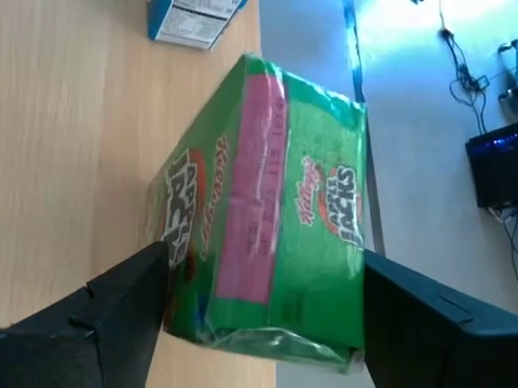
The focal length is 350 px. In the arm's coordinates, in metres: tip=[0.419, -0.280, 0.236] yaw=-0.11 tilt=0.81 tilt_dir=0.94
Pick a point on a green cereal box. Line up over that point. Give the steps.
Green cereal box: at (268, 253)
Spot straight below the gripper: (255, 253)
Offset right in the picture ≈ -0.015 m (measured parallel to the ground, though from here the point appears right of the landing spot)
Offset up in the picture ≈ -0.005 m
Picture right, in the arm's axes = (cos(yaw), sin(yaw)) = (cos(-0.11), sin(-0.11)) = (0.994, -0.110)
Picture up, in the arm's axes = (-sin(yaw), cos(yaw)) = (0.110, 0.994)
Move = offset right * picture right + offset up * picture up = -0.015 * (0.994, -0.110) + (-0.005) * (0.110, 0.994) = (-0.015, -0.003) m
Goal = tip + move = (0.419, -0.280) + (-0.015, -0.003) = (0.404, -0.283) m
Distance to move = sqrt((-0.015)^2 + (-0.003)^2) = 0.015 m
Lined up before moving (within 0.02 m)? 0.015 < 0.02, so yes
